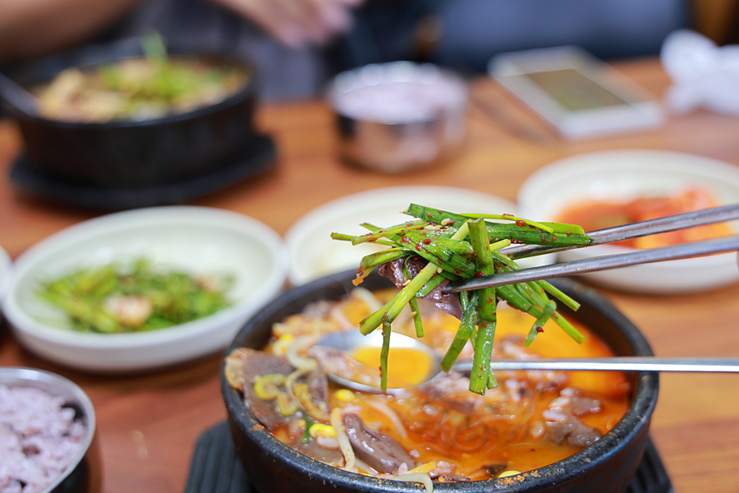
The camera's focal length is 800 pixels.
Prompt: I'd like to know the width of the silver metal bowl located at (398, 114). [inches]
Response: 3.6 inches

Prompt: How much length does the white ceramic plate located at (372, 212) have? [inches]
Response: 5.1 inches

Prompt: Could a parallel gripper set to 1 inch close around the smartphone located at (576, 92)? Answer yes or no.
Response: no

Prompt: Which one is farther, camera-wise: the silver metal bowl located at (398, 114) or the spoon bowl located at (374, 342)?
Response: the silver metal bowl

